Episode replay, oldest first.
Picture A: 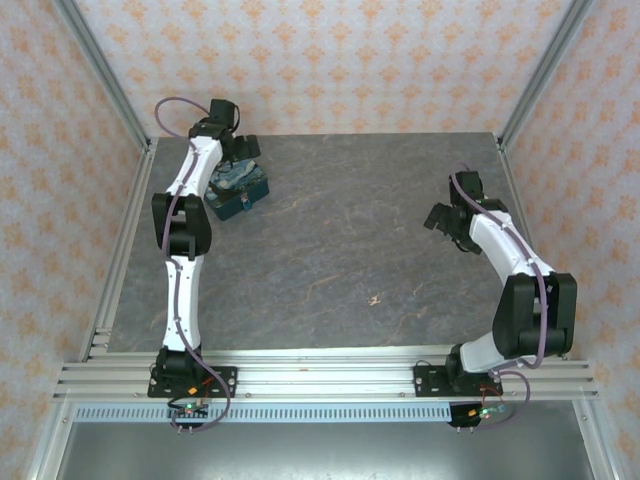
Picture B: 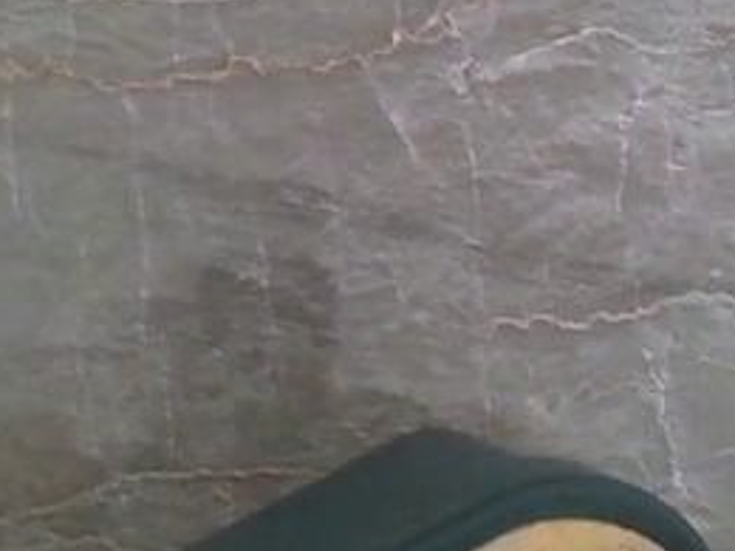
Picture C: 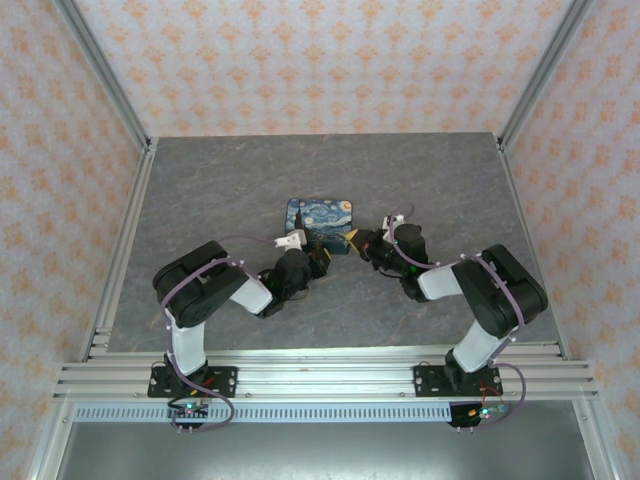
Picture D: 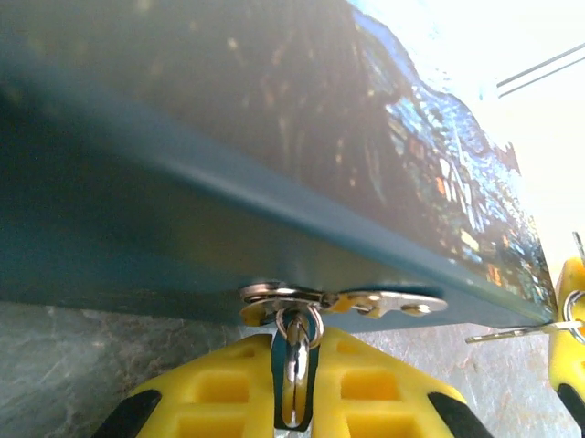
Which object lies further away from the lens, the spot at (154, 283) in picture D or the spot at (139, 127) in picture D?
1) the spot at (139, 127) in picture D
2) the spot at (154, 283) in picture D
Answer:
2) the spot at (154, 283) in picture D
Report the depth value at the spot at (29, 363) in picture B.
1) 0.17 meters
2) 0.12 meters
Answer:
1) 0.17 meters
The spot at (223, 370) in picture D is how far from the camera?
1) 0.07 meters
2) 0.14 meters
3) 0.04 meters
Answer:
1) 0.07 meters
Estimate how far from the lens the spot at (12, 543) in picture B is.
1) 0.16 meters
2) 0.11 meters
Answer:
1) 0.16 meters
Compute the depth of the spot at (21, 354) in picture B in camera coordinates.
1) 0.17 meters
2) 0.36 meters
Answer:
1) 0.17 meters
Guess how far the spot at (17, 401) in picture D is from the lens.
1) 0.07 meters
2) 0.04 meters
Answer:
1) 0.07 meters
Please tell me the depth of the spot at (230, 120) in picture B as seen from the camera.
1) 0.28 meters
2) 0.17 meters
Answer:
2) 0.17 meters
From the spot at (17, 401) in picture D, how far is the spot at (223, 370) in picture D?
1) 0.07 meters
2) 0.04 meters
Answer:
2) 0.04 meters
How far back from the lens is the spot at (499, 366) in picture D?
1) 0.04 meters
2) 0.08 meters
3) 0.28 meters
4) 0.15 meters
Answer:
3) 0.28 meters
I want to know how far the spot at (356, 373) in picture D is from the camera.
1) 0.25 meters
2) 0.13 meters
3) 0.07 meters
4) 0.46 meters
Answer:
3) 0.07 meters
